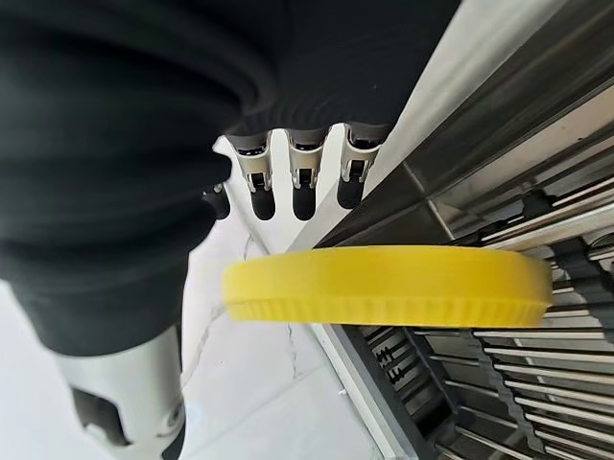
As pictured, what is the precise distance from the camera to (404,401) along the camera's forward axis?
317 mm

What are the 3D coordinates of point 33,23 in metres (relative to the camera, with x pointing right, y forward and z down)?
(-0.031, 0.036, -0.027)

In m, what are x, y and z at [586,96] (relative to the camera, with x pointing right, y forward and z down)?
(0.125, 0.126, -0.063)

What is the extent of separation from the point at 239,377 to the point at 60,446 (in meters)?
0.24

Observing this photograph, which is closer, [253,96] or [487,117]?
[253,96]

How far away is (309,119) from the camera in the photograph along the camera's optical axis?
9.4cm

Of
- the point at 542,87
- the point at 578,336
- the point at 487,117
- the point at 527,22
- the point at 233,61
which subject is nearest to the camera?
the point at 233,61

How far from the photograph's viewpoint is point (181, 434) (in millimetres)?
81

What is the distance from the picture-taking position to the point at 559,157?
0.15 metres

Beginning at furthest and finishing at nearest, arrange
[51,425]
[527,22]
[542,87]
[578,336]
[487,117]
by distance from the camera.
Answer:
[51,425], [578,336], [487,117], [542,87], [527,22]

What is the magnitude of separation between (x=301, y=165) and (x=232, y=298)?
8.0 cm

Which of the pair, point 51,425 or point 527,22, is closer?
point 527,22

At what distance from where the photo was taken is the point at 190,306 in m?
0.45

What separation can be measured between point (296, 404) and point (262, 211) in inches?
14.79

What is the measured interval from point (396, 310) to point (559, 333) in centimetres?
14.9

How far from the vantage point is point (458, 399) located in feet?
1.03

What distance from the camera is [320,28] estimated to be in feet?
0.20

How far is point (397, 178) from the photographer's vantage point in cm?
20.5

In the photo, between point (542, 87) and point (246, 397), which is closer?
point (542, 87)

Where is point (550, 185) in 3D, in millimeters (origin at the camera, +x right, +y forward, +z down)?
(135, 158, -31)

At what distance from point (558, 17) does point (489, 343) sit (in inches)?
8.70

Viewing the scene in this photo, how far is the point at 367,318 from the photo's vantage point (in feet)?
0.40
